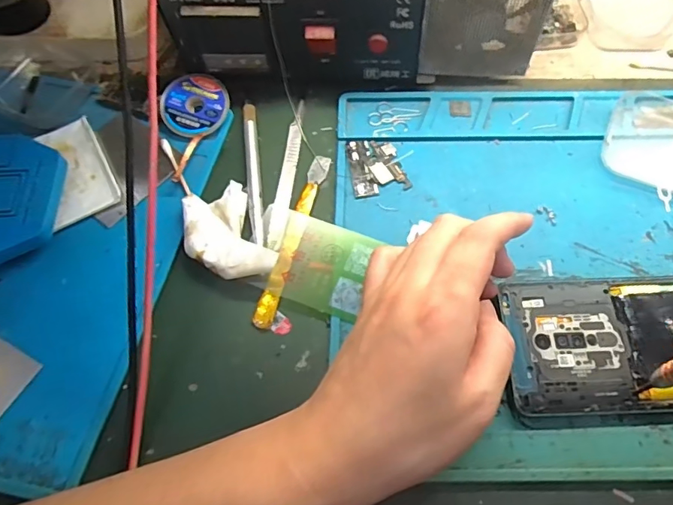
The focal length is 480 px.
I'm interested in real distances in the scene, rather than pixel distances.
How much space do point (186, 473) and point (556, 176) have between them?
0.266m

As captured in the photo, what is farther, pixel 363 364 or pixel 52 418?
pixel 52 418

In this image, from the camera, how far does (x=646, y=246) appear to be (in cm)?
27.7

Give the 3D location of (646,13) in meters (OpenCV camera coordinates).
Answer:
(0.256, -0.197, 0.364)

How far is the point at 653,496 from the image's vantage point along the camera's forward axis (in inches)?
9.02

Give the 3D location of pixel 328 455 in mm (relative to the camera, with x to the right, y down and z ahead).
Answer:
(-3, 82, 202)

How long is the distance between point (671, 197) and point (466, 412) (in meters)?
0.209

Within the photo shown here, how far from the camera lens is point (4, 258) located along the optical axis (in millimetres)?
288

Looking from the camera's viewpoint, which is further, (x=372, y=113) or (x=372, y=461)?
(x=372, y=113)

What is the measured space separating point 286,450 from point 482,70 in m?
0.277

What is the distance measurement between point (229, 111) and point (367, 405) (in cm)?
22.6

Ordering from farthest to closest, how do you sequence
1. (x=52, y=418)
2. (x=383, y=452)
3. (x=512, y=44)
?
(x=512, y=44)
(x=52, y=418)
(x=383, y=452)

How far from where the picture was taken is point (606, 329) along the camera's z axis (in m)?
0.251

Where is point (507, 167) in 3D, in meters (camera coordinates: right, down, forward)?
(0.114, -0.057, 0.309)

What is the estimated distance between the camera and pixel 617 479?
22.9 centimetres

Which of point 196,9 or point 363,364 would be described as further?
point 196,9

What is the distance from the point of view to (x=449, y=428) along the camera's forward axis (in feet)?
0.651

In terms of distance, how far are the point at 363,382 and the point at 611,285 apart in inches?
6.23

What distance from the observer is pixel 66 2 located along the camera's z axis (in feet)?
1.210

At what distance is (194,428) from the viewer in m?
0.266

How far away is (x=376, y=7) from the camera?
0.918 feet

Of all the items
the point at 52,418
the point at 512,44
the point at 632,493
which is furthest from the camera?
the point at 512,44

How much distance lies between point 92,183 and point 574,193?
307mm
